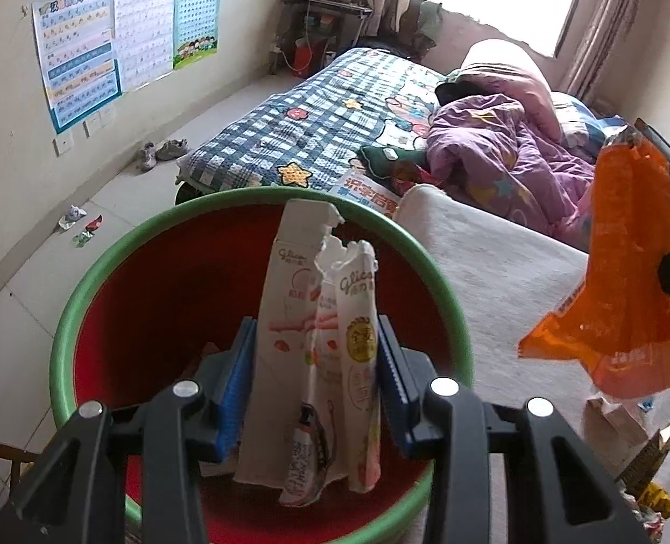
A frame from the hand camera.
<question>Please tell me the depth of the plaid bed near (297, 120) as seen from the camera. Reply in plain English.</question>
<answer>103.9 centimetres from the camera.</answer>
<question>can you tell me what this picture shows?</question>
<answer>a black gripper is holding torn snack packaging over a red bin with a green rim, in a bedroom with a messy bed behind it.</answer>
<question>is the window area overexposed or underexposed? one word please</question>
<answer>overexposed</answer>
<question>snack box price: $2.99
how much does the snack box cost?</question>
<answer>it costs $2.99</answer>
